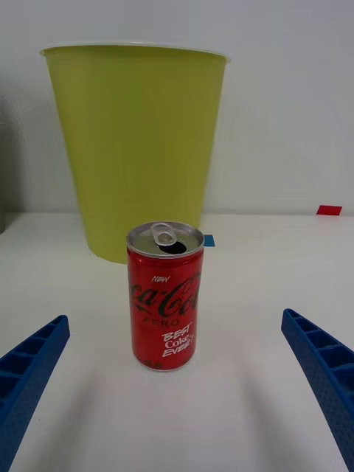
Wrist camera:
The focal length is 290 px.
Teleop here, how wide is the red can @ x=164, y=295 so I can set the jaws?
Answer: About 4.7 centimeters.
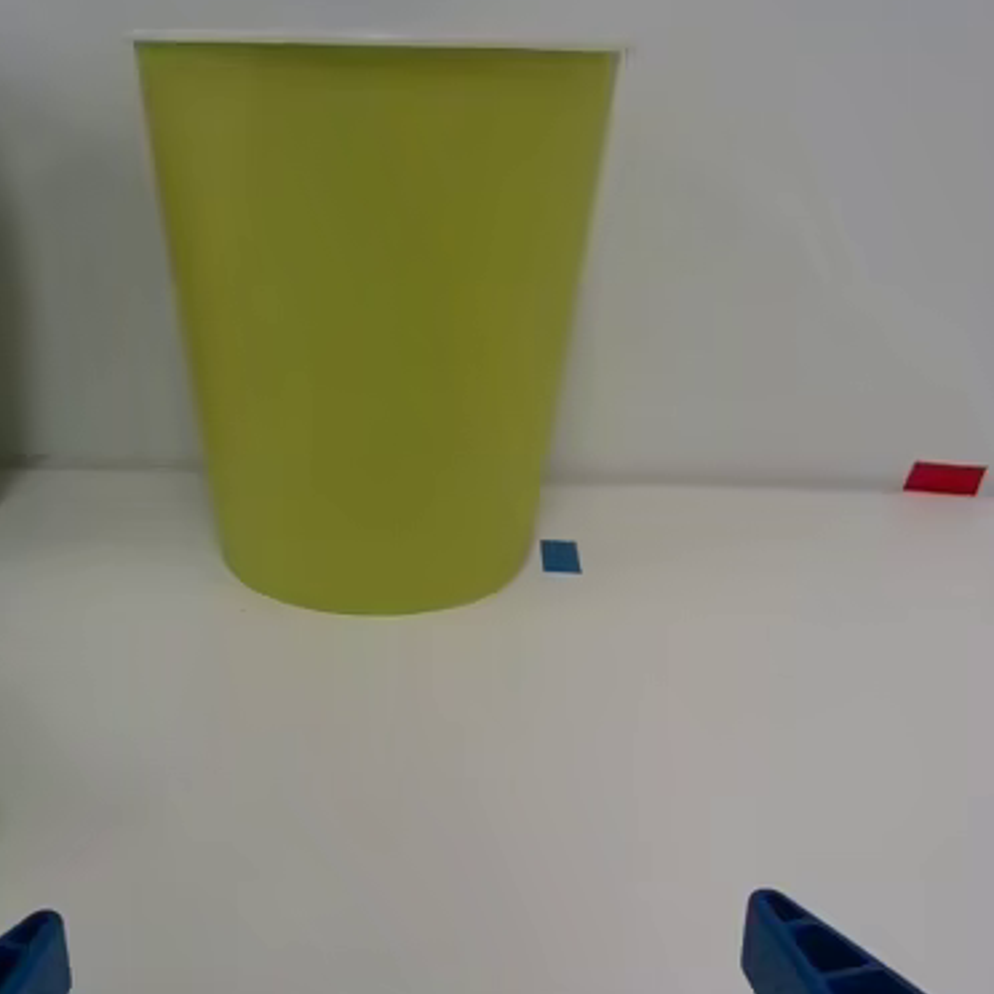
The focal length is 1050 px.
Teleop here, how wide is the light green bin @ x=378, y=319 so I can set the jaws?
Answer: About 16.8 centimeters.
